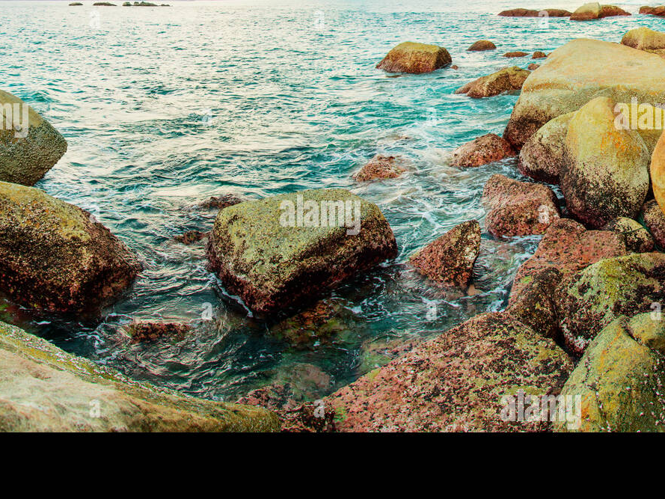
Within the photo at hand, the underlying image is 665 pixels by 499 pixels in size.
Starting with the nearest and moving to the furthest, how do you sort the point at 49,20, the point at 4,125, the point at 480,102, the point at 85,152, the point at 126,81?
the point at 4,125
the point at 85,152
the point at 480,102
the point at 126,81
the point at 49,20

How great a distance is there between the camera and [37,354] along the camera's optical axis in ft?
12.1

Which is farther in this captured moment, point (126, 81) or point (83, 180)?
point (126, 81)

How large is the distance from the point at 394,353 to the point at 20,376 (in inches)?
152

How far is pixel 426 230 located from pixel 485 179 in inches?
98.1

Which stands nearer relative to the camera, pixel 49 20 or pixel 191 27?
pixel 191 27

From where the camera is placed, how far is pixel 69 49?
33.6 meters

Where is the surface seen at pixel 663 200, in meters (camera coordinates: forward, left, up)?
(5.16, -3.12, 0.46)

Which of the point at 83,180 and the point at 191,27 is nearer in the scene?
the point at 83,180

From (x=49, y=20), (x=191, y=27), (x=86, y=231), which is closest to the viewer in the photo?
(x=86, y=231)

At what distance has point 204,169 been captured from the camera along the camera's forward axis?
12139 millimetres

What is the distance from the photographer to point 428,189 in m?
10.5

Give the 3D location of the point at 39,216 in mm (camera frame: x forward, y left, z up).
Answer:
(6505, 3587, 403)

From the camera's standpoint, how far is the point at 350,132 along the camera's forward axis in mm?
14828

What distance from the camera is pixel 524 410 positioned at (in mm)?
4144

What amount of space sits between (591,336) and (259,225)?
13.0ft

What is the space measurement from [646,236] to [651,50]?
2106 cm

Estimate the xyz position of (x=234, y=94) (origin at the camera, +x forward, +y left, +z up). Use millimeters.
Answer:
(19719, 3606, 5696)

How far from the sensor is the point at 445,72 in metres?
23.0

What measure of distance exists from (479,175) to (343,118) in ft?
21.4

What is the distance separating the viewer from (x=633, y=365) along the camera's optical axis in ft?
13.0

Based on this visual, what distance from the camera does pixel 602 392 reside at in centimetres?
379
